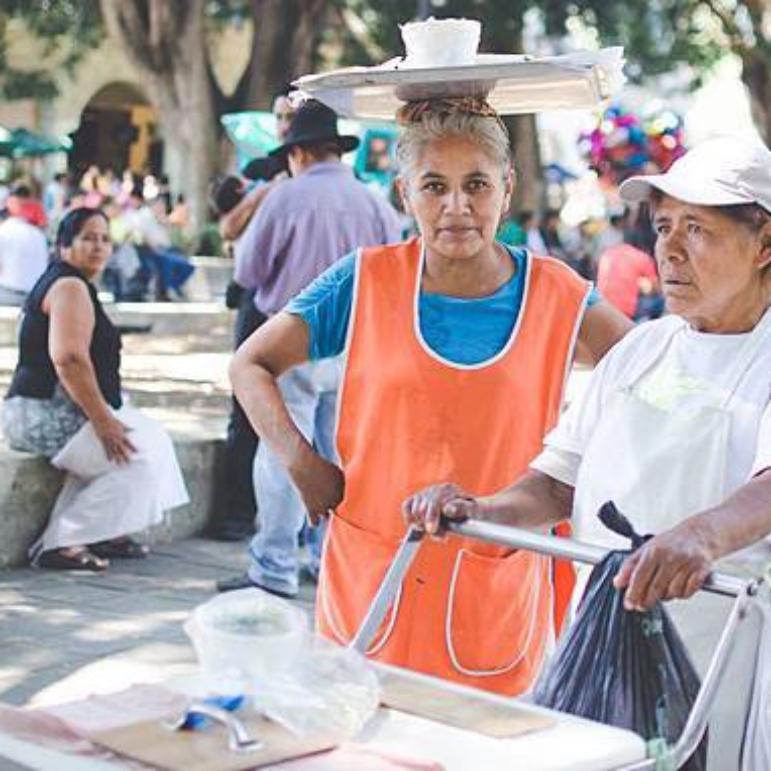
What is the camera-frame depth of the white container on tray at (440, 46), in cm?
368.4
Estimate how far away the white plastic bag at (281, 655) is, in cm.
260.2
